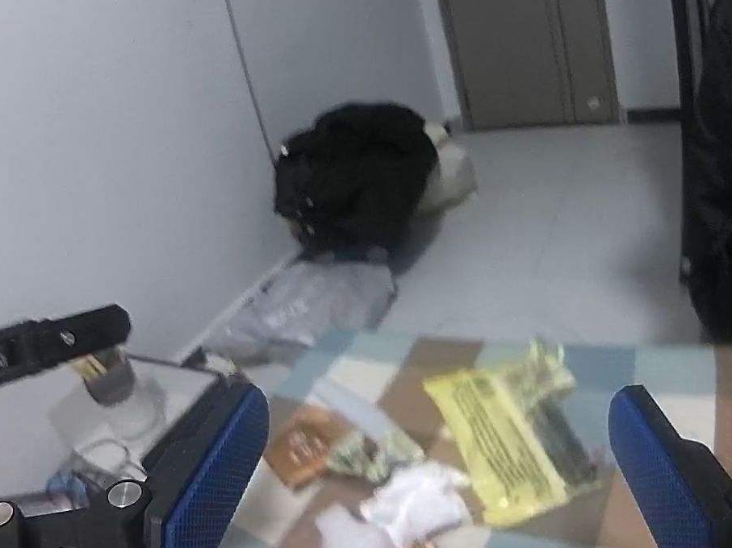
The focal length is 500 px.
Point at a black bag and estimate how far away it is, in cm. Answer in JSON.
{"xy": [349, 177], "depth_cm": 118.8}
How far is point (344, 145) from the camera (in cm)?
123.1
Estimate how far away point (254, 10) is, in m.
1.274
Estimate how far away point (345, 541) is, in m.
0.240
